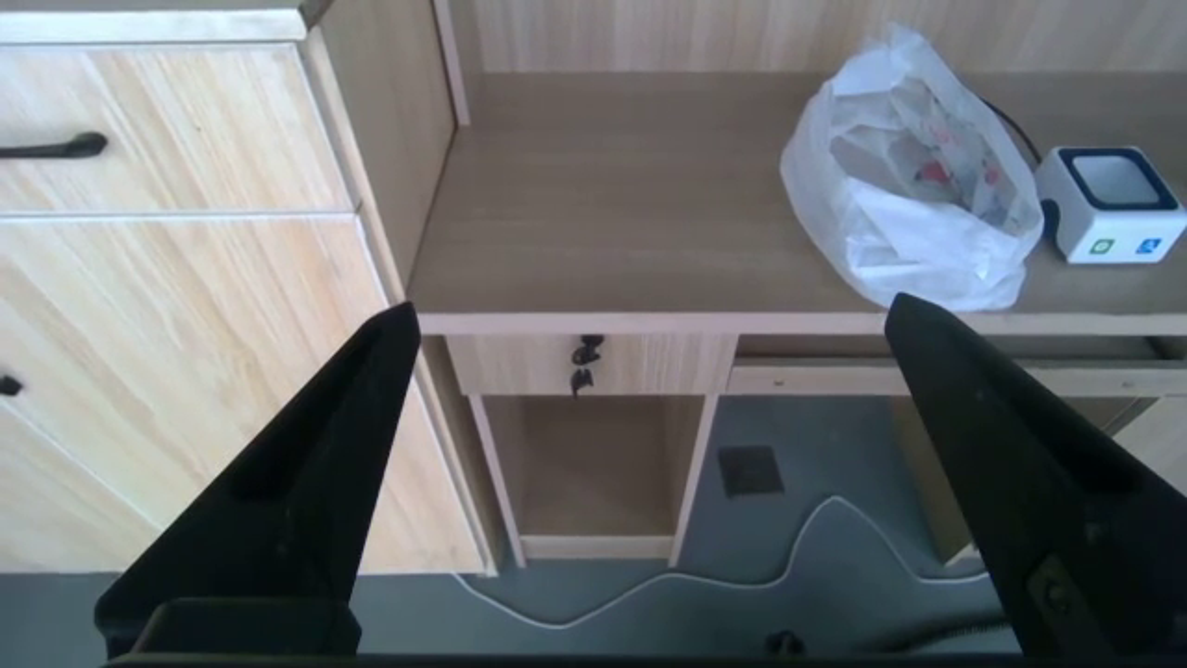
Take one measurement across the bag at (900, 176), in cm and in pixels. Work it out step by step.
Physical span: about 28.0 cm
Opposite edges: (819, 89), (1015, 300)
Apparent span = sqrt((1015 - 819)^2 + (300 - 89)^2) = 288 px
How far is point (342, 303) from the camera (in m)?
0.535
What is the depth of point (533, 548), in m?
1.015
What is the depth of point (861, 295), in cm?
56.4
